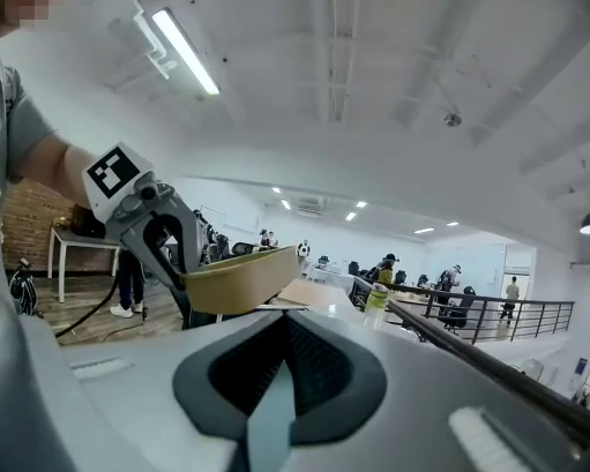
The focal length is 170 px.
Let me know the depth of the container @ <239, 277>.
0.16 m
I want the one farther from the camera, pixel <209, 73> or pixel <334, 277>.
Pixel <334, 277>
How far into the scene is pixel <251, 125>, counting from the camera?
2.79 m
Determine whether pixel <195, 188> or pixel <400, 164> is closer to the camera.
Pixel <400, 164>
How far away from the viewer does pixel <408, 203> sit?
2.39 m
